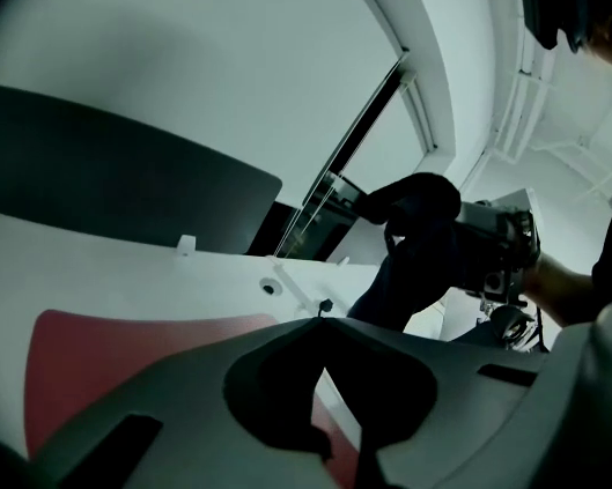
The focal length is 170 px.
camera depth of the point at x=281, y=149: 498 millimeters
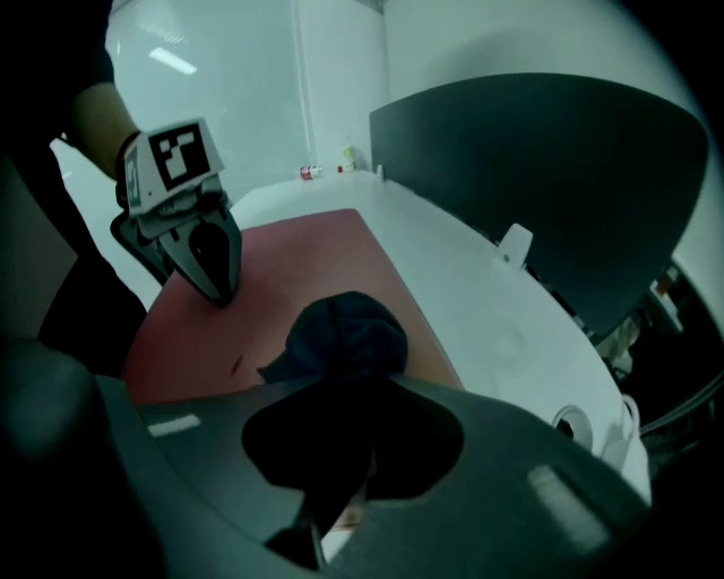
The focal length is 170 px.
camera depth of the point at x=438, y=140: 257 millimeters
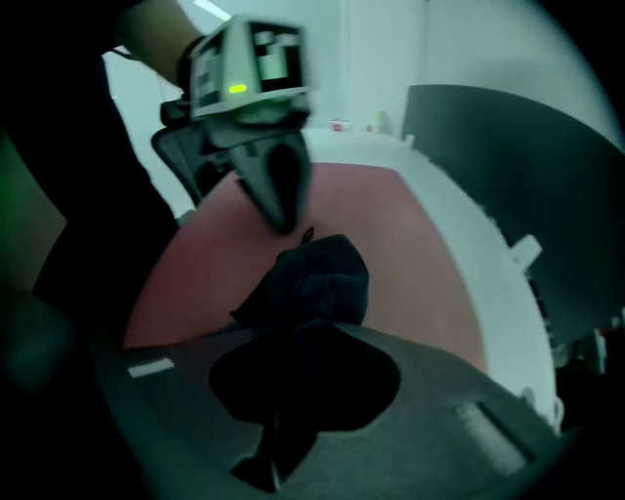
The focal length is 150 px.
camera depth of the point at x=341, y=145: 431 millimeters
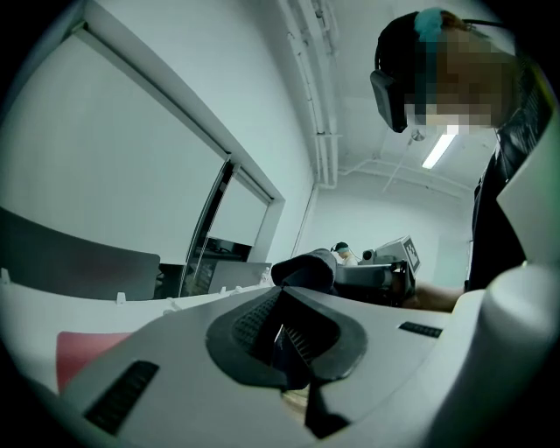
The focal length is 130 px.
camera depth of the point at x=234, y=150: 829 millimeters
